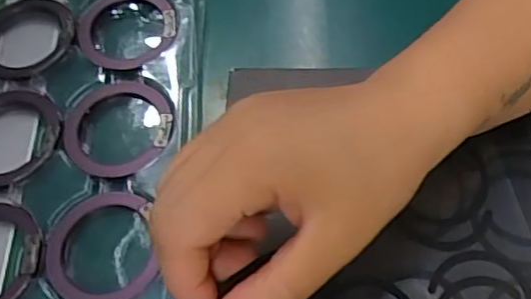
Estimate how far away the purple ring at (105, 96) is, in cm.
33.5
